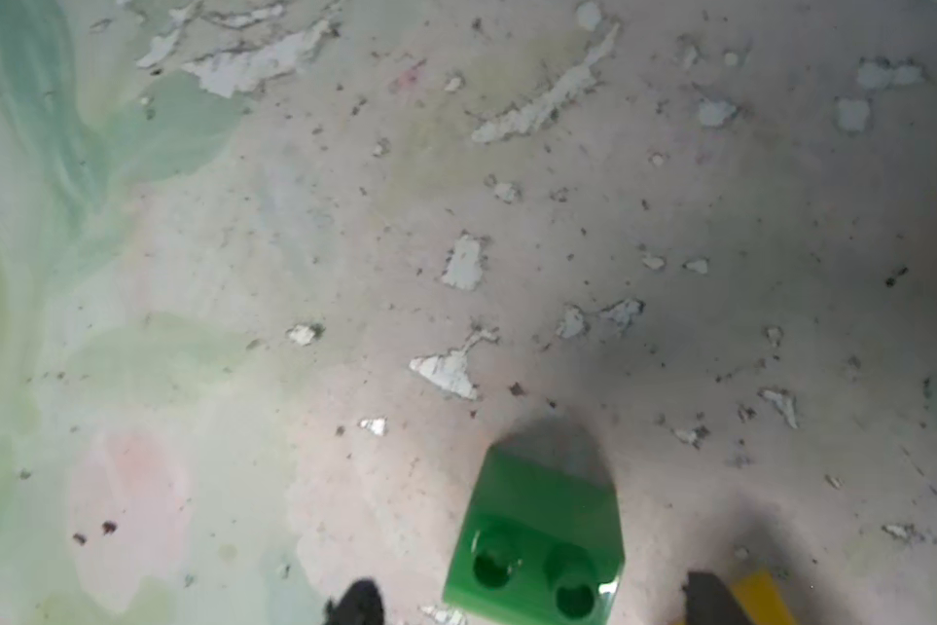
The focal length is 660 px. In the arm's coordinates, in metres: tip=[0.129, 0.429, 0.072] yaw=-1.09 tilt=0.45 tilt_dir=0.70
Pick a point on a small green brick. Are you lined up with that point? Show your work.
Small green brick: pixel (535, 560)
Spot straight below the gripper: (541, 501)
Offset right in the image ~ -0.001 m
Offset up in the image ~ -0.008 m
Image right, in the arm's axes = (cos(yaw), sin(yaw)) = (cos(-1.09), sin(-1.09)) = (0.462, -0.887)
Image up, in the arm's axes = (-sin(yaw), cos(yaw)) = (0.887, 0.462)
Move = offset right * image right + offset up * image up = -0.001 * (0.462, -0.887) + (-0.008) * (0.887, 0.462) = (-0.008, -0.003) m
Target = tip + move = (0.129, 0.429) + (-0.008, -0.003) = (0.121, 0.426) m
Distance to move = sqrt((-0.008)**2 + (-0.003)**2) = 0.009 m
Lined up (within 0.02 m)? 0.009 < 0.02, so yes
